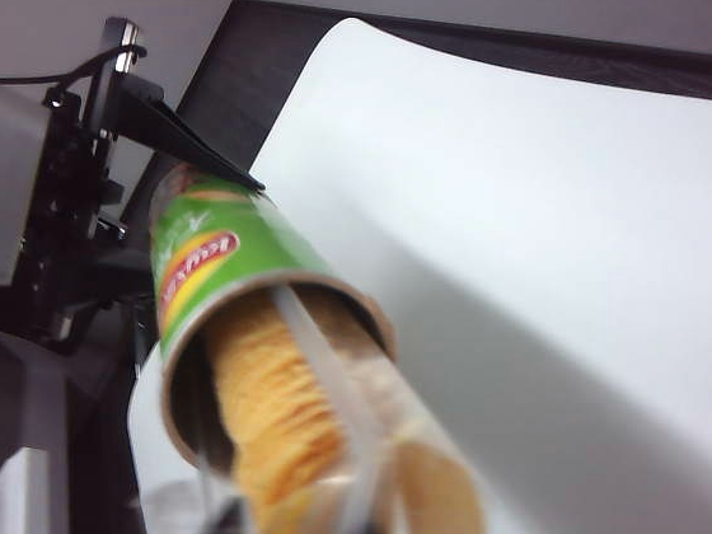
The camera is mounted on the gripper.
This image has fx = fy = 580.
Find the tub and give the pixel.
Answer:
column 223, row 261
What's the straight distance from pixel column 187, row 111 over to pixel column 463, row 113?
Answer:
3480 mm
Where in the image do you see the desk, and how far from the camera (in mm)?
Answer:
column 572, row 230, 277 mm
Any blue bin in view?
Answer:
no
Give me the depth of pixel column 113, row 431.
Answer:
2409 mm
